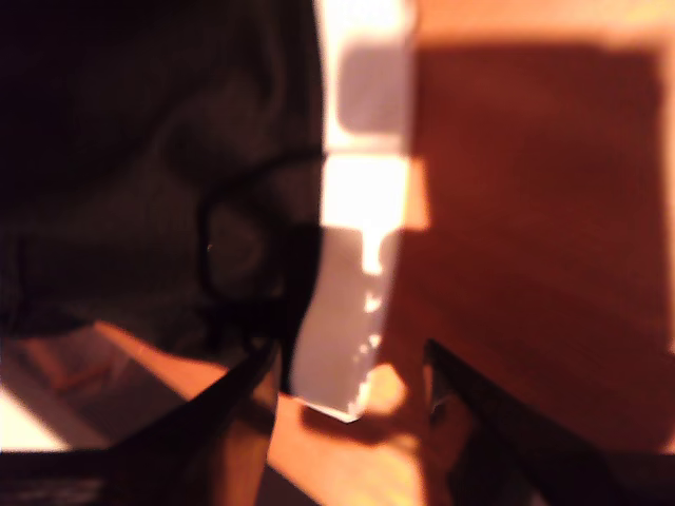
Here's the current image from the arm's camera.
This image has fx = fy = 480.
So how far away from us is the white hem at (359, 265) in this picture?
It's 7.0 inches away.
How far away does the spot at pixel (445, 345) sit from the point where this was shot?
About 6.6 inches from the camera.
Find the distance between the white hem at (359, 265) and the spot at pixel (445, 345).
My estimate is 1.7 inches.
depth of the spot at pixel (288, 163)
About 7.2 inches.
